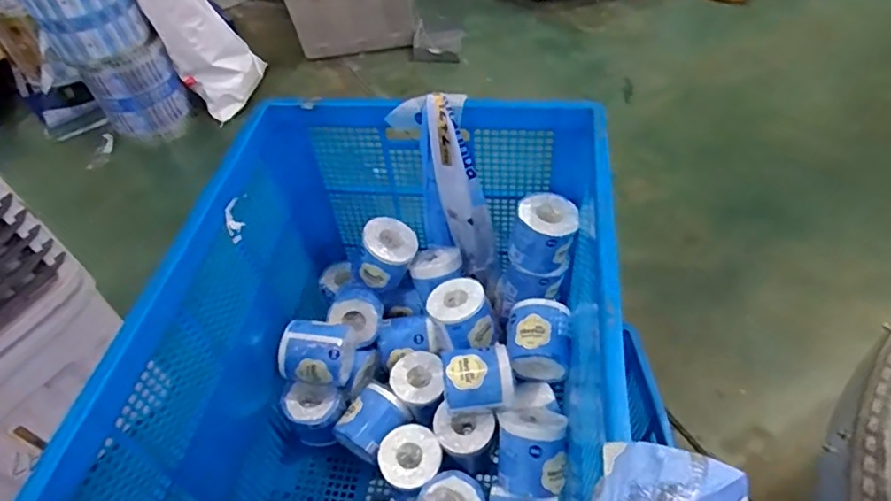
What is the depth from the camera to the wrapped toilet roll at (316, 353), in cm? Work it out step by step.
Edges: (277, 353), (354, 353)
Actual size across the line of sight ≈ 13.7 cm
Size in the image = 354 - 277 = 77 px
Focal length ≈ 560 px
Depth = focal length * actual size / size in the image = 560 * 13.7 / 77 = 99.6 cm
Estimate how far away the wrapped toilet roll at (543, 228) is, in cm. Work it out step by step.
Edges: (543, 192), (543, 274)
Actual size across the line of sight ≈ 14.3 cm
Size in the image = 274 - 192 = 82 px
Depth = focal length * actual size / size in the image = 560 * 14.3 / 82 = 97.7 cm
